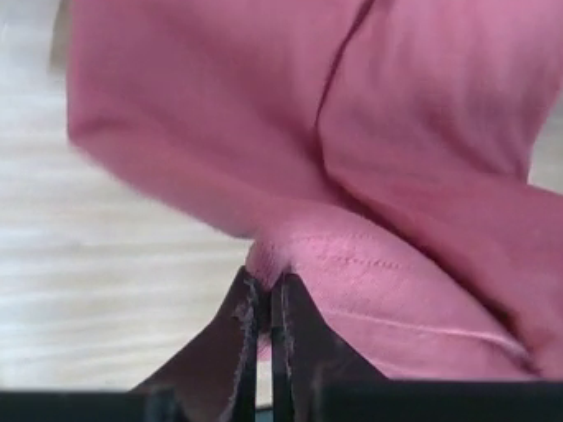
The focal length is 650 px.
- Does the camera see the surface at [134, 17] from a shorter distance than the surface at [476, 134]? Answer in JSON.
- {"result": true}
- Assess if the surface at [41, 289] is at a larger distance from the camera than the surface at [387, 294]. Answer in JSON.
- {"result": true}
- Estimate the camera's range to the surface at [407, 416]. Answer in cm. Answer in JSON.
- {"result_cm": 3.3}
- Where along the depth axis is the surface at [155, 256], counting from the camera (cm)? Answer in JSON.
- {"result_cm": 28.2}
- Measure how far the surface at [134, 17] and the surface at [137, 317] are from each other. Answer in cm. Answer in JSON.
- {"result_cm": 14.4}
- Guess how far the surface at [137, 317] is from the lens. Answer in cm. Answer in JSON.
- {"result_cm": 29.9}
